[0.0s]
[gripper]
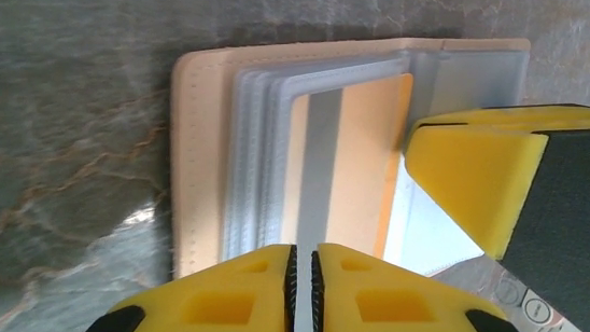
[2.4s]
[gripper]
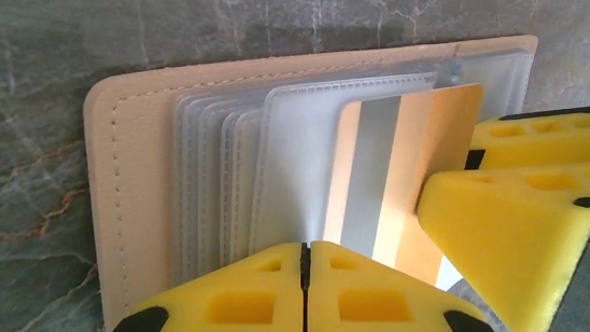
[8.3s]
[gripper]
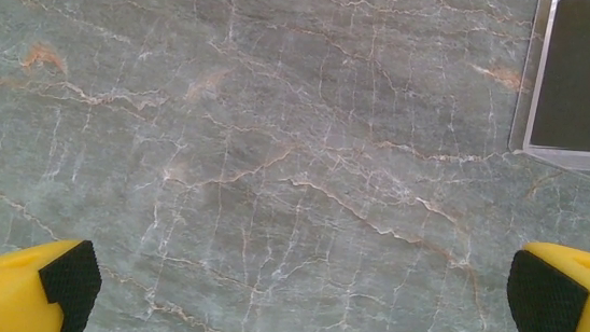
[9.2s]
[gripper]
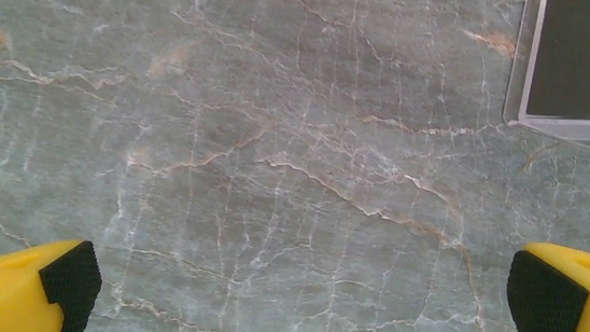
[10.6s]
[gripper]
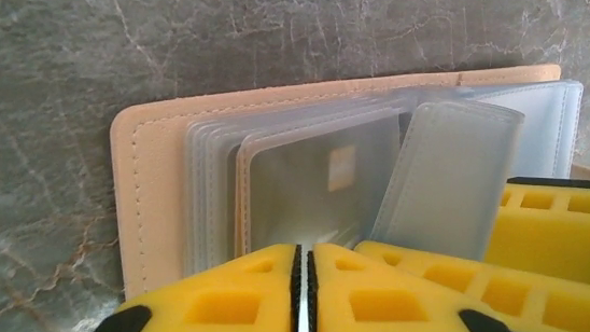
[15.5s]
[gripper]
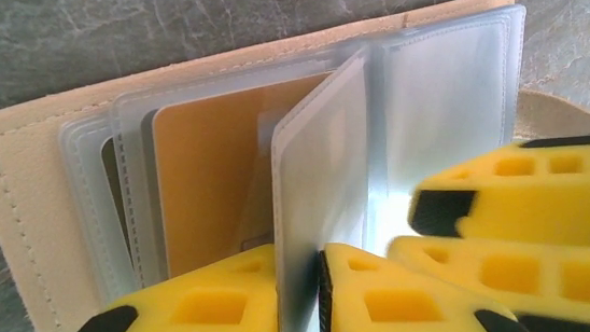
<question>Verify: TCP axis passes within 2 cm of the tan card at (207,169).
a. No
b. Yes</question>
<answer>a</answer>
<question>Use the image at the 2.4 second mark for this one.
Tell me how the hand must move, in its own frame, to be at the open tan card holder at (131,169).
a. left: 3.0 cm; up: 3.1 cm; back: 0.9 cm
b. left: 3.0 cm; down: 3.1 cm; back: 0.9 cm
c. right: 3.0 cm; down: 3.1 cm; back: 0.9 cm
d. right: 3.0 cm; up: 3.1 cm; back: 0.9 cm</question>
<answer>a</answer>
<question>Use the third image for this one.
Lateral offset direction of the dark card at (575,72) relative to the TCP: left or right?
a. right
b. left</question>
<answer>a</answer>
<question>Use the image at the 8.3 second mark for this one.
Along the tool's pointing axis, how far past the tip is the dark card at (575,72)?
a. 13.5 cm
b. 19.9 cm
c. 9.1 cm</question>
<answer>a</answer>
